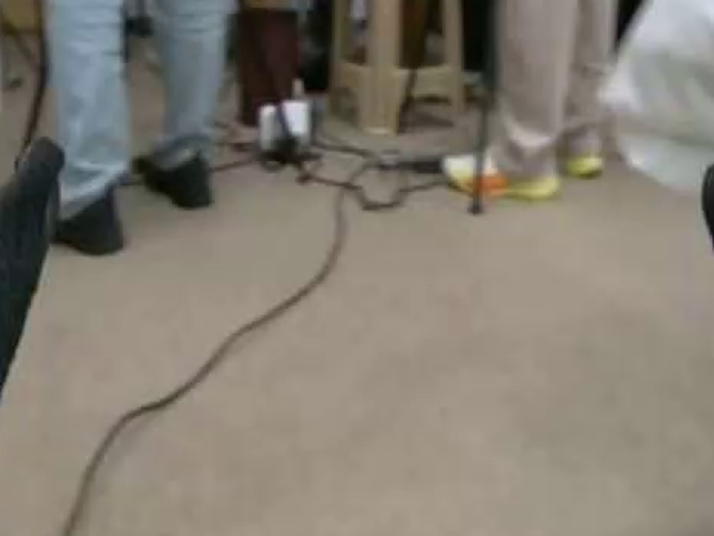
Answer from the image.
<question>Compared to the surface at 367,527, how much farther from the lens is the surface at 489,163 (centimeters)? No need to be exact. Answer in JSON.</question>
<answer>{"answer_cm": 93}</answer>
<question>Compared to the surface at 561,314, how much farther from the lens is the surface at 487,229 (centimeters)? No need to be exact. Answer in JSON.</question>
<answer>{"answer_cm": 31}</answer>
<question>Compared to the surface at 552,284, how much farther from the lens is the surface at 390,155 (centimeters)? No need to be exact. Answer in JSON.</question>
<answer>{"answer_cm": 62}</answer>
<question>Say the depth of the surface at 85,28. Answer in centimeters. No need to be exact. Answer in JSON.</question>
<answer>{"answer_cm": 130}</answer>
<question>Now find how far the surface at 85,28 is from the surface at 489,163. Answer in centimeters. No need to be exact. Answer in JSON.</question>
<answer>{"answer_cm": 91}</answer>
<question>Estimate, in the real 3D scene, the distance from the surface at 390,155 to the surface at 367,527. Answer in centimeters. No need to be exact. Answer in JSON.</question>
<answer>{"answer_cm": 124}</answer>
